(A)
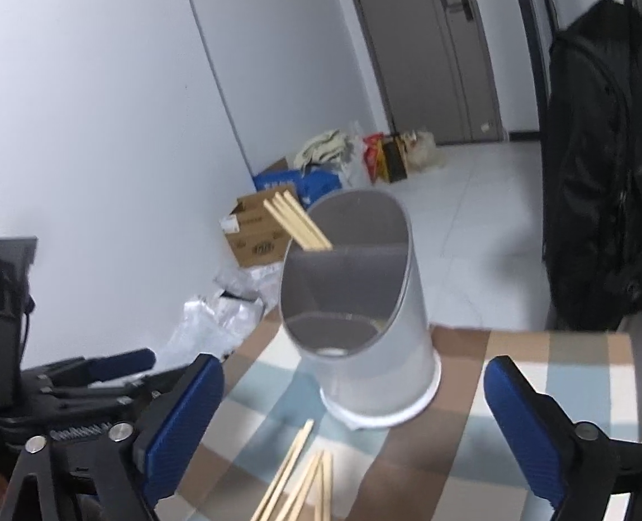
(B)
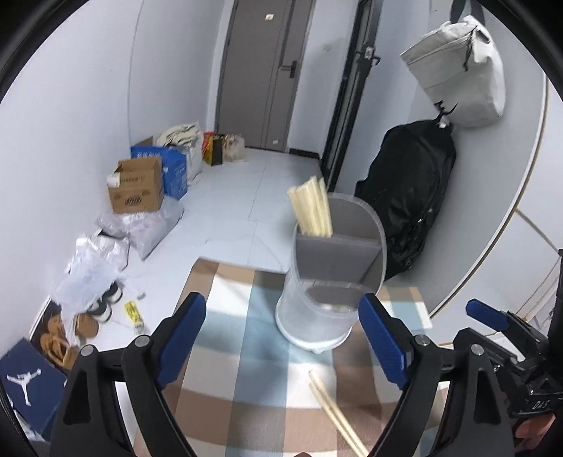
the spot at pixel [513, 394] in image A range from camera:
8.2cm
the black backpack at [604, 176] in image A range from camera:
26.6cm
